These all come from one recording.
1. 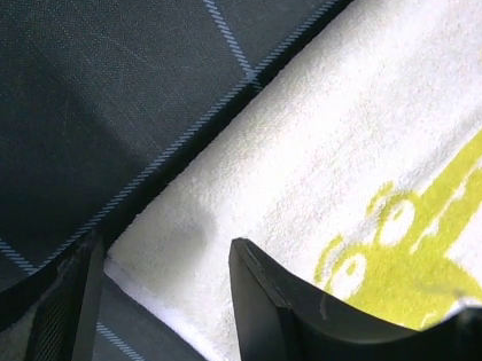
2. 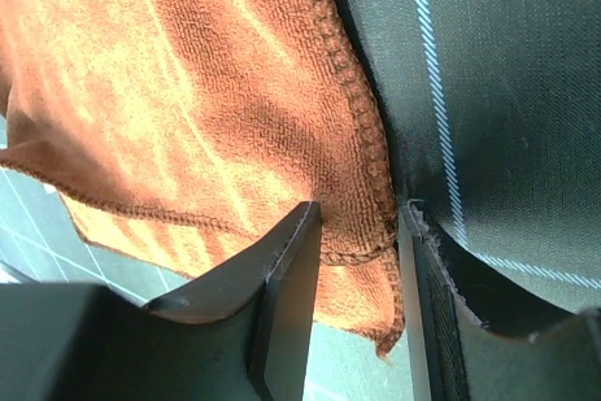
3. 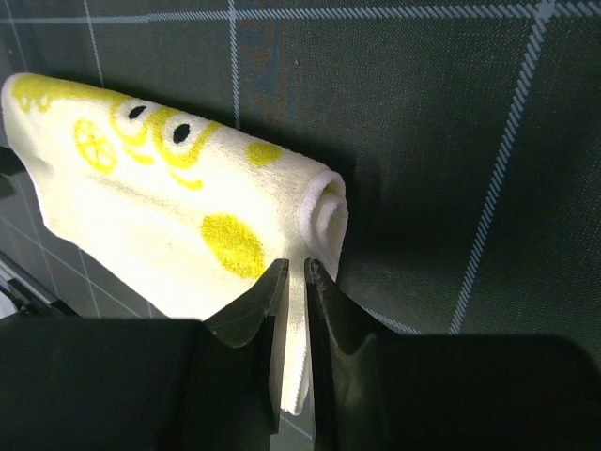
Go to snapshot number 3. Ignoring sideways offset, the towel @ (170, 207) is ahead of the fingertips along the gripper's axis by 40 millimetres.
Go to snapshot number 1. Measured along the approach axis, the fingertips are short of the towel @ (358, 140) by 56 millimetres.
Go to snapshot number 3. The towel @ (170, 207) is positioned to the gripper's left.
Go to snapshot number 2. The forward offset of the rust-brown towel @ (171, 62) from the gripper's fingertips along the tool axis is 53 millimetres.
